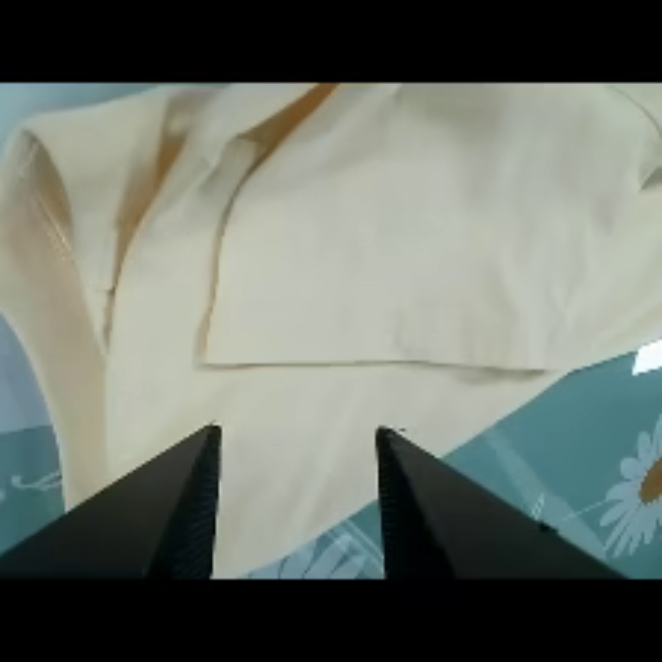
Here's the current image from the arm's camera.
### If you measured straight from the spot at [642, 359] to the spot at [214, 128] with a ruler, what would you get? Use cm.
Estimated: 31.0 centimeters.

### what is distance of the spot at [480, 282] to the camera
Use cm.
31.4 centimeters from the camera.

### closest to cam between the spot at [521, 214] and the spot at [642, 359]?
The spot at [521, 214] sits closer.

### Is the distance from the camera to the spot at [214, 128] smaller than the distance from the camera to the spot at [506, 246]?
yes

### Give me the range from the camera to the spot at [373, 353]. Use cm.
It's 29.3 centimeters away.

